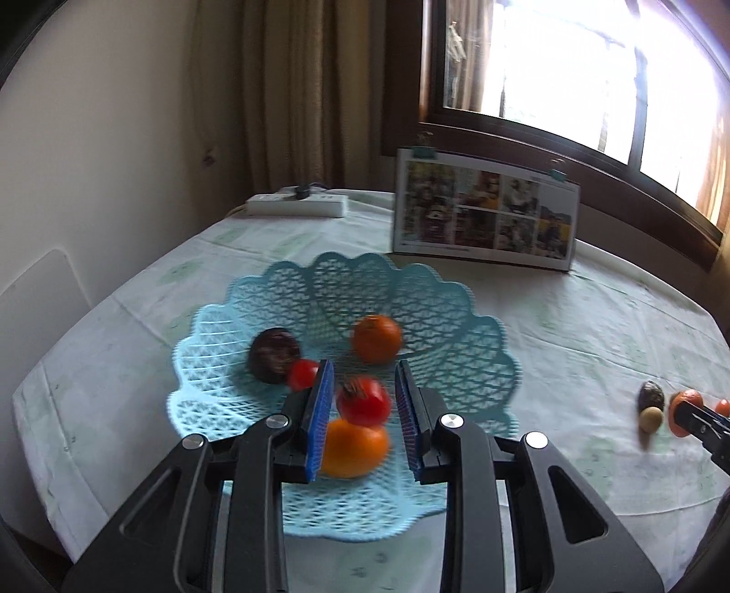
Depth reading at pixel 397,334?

Depth: 20.7 cm.

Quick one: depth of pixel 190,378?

Its depth is about 14.8 cm.

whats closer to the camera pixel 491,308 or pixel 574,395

Pixel 574,395, by the look of it.

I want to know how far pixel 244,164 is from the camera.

74.8 cm.

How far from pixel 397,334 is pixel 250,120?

That's roughly 77.9 cm.

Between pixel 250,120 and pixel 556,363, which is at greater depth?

Pixel 250,120, it's more distant.

